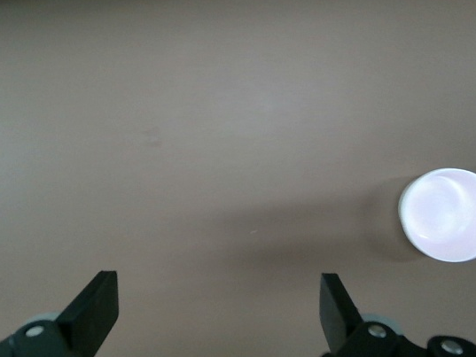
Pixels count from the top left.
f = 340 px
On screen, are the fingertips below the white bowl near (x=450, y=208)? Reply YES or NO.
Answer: YES
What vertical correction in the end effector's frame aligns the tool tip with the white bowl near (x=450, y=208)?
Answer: down 4.5 cm
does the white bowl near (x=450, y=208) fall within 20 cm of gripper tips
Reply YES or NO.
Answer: NO
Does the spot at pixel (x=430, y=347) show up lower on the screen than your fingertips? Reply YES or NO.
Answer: YES
